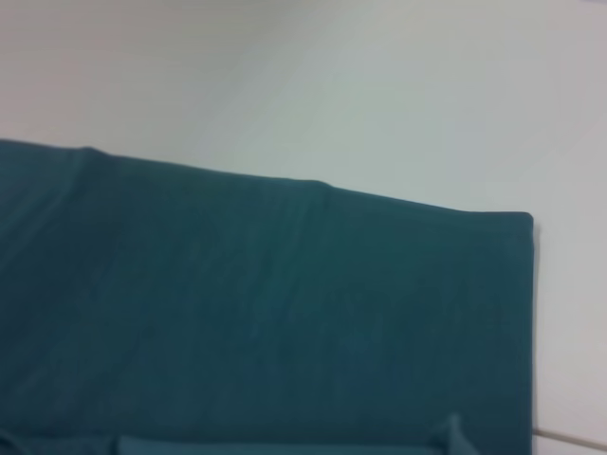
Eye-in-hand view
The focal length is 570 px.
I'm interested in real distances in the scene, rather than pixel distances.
The straight-line distance between the spot at pixel [76, 112] and the spot at pixel [464, 327] is 393 millimetres.
Along the camera's viewing axis, the spot at pixel [76, 112] is 533 millimetres out.
The segment joining the spot at pixel [470, 186] and the spot at pixel [468, 289] has a length of 112 millimetres.
